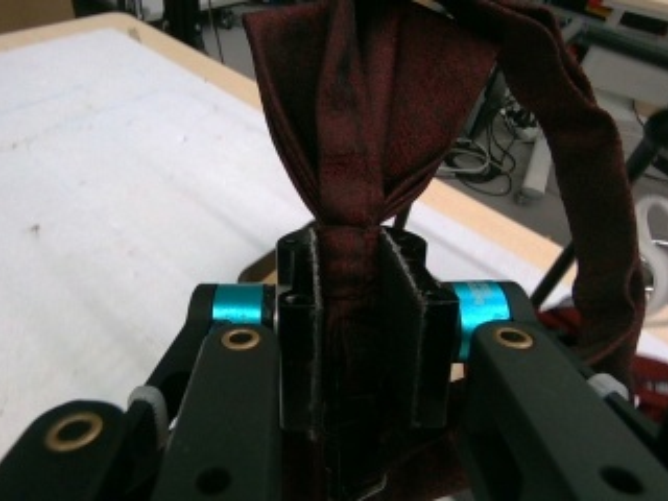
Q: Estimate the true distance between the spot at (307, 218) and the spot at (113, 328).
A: 0.163 m.
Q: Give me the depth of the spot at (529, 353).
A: 0.070 m.
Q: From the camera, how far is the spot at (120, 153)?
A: 0.381 m.
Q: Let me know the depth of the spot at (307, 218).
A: 0.356 m.
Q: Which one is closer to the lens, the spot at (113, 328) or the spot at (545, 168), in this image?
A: The spot at (113, 328).
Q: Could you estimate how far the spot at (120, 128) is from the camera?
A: 0.408 m.
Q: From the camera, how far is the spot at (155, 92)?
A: 0.462 m.
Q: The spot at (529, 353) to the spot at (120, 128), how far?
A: 0.429 m.
